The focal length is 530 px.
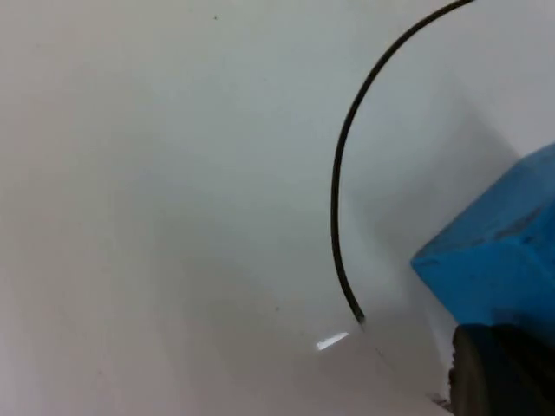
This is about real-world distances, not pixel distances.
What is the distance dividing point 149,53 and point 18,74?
1.41 inches

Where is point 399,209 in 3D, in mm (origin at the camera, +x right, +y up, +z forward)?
(35, 2, 157)

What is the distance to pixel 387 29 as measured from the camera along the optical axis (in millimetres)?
167

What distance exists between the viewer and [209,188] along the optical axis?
150 millimetres

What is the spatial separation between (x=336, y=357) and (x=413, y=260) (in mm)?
35

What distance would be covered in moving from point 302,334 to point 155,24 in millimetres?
98

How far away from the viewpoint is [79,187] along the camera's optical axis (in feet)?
0.473

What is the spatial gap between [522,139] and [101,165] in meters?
0.126

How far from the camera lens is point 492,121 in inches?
6.55

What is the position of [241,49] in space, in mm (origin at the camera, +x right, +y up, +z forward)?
(-12, 50, 158)

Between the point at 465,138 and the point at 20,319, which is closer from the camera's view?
the point at 20,319

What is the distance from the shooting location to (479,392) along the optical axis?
0.095 m

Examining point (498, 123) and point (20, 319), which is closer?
point (20, 319)

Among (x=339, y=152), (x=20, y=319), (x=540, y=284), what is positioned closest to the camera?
(x=540, y=284)

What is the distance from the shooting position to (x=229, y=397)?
14.0 centimetres

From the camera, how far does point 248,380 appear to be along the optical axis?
0.142 meters

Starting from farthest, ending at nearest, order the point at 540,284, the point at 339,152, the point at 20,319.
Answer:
the point at 339,152, the point at 20,319, the point at 540,284

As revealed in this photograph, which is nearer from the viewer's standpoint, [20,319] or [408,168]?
[20,319]

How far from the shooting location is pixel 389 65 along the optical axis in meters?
0.165

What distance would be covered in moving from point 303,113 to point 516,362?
9.0cm

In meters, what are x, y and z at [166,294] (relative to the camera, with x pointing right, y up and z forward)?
(-0.031, -0.021, 0.143)

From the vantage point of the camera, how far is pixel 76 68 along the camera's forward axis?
0.492 feet

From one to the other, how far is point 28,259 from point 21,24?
2.61 inches
